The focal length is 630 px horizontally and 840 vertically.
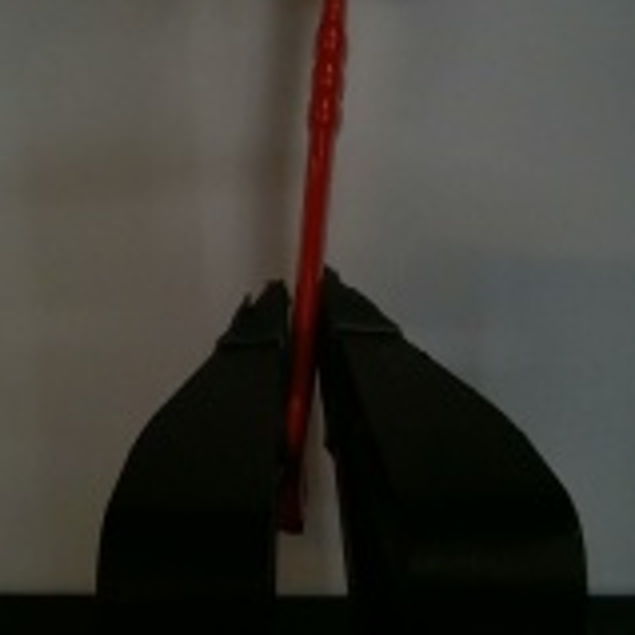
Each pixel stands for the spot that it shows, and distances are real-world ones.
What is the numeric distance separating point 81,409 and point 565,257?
130mm

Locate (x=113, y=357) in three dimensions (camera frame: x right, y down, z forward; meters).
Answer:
(-0.056, 0.008, 0.166)

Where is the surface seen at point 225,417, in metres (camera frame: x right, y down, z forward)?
(-0.014, 0.011, 0.091)

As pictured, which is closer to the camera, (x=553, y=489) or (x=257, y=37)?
(x=553, y=489)

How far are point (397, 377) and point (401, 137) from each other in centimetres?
6.8

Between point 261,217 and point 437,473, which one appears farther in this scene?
point 261,217

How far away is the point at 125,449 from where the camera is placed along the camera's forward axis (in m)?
0.170

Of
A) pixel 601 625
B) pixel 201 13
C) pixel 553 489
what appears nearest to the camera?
pixel 553 489

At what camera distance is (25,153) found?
0.158 meters

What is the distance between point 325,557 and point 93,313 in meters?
0.080

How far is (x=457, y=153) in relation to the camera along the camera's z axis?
0.157 m

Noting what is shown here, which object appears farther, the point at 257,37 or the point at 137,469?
the point at 257,37

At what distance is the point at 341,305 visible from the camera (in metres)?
0.126

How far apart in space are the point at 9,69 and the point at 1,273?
0.135ft

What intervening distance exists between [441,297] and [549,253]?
2.7 centimetres

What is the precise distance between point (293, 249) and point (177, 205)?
0.031m

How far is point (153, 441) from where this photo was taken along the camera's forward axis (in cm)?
8.5

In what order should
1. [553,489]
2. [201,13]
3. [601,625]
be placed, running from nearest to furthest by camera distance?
[553,489] < [201,13] < [601,625]

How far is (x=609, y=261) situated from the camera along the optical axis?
0.526ft

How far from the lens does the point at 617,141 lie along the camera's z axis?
0.156 m

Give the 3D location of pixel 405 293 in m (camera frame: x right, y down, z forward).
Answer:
(0.022, -0.005, 0.162)

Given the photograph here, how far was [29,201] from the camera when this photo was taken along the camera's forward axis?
160 millimetres

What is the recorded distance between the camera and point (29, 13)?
0.152 metres
